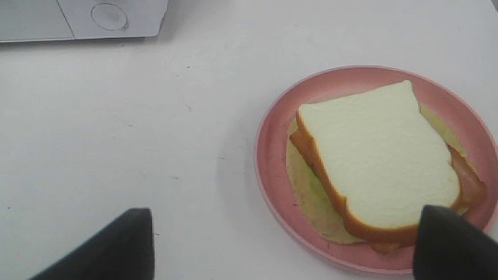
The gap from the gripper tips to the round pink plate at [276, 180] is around 282 millimetres.
